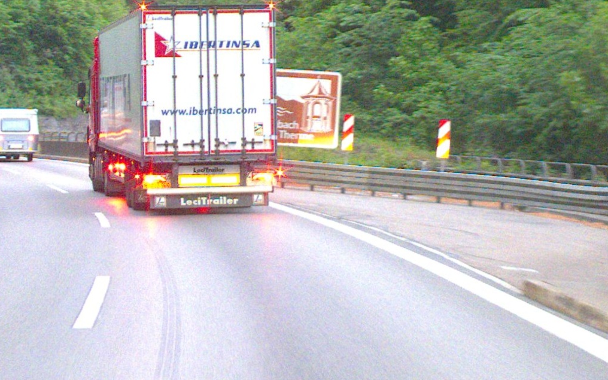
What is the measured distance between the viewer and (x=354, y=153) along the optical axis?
67709mm

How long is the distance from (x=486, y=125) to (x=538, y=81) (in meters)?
3.35

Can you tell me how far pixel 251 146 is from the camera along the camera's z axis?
37.5 metres

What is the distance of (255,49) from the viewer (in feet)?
123

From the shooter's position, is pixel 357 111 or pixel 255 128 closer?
pixel 255 128

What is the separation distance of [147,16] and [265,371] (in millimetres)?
27833

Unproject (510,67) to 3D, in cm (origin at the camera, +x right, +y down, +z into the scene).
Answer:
(646, -379, 6393)

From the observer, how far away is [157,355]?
1435cm

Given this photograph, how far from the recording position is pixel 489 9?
7266cm

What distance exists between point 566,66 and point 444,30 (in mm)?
16513

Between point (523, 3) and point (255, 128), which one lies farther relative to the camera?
point (523, 3)

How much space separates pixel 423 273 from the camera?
22343 mm

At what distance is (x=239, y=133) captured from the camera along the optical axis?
1477 inches

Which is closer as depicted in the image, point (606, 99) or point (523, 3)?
point (606, 99)

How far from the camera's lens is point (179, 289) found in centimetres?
2064

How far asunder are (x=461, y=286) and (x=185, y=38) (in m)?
17.6

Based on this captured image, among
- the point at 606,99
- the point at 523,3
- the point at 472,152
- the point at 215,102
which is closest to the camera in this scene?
the point at 215,102

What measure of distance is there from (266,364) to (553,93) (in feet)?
155

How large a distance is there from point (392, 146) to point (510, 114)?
8889 mm

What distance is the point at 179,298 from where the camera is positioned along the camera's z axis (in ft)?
62.7

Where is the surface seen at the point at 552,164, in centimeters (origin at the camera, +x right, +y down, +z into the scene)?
(738, -73, 6094)

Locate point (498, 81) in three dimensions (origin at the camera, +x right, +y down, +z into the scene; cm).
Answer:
(637, -355, 6728)

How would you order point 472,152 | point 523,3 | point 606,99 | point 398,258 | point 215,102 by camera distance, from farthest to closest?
point 523,3
point 472,152
point 606,99
point 215,102
point 398,258
